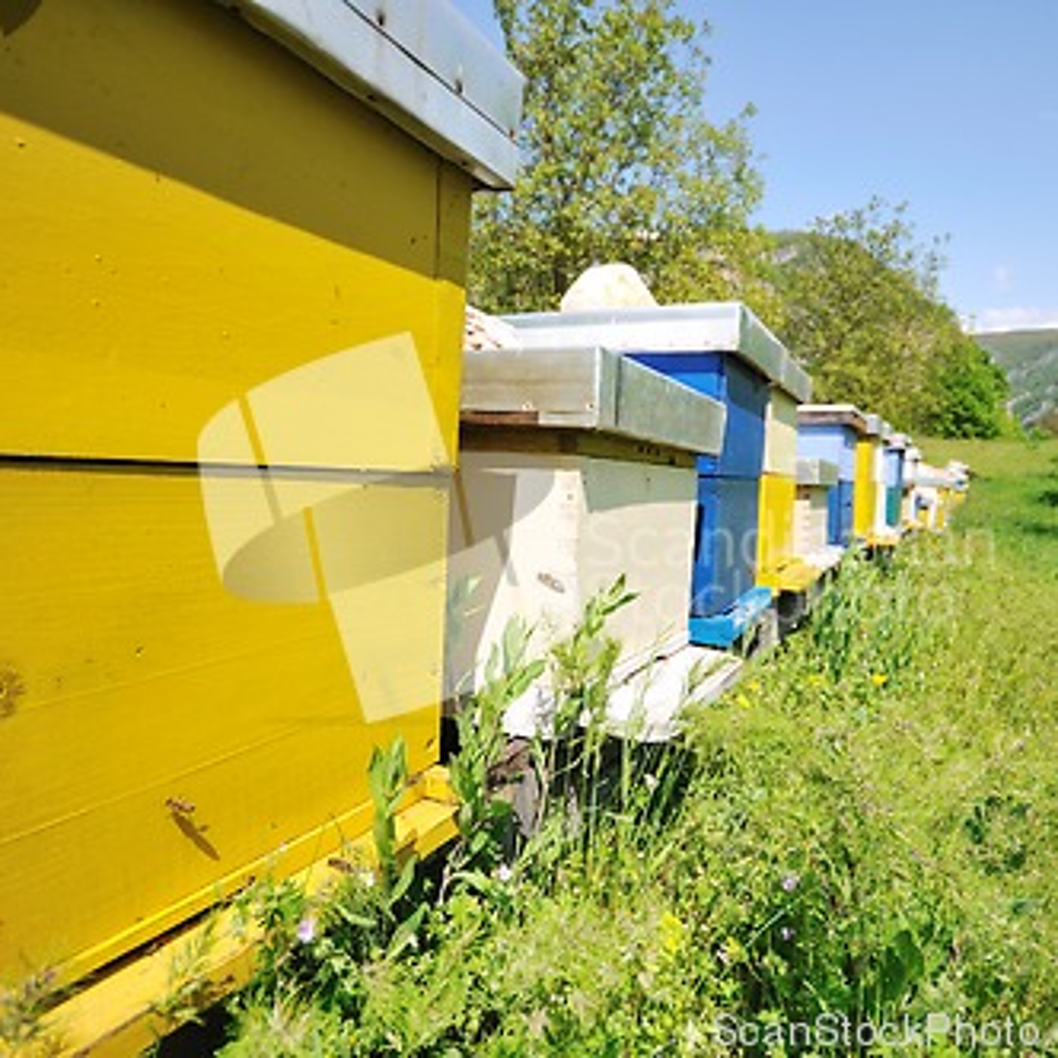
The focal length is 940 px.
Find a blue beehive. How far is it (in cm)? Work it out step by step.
Position in the image: (721, 377)
Opposite edges: (654, 307), (753, 584)
Apparent size = sqrt((753 - 654)^2 + (584 - 307)^2) = 294 px
Actual size: about 53.0 cm
Depth = focal length * actual size / apparent size = 940 * 53.0 / 294 = 169.5 cm
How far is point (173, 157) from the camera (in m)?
0.760
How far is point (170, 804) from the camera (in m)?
0.801
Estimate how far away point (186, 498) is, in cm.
79.0
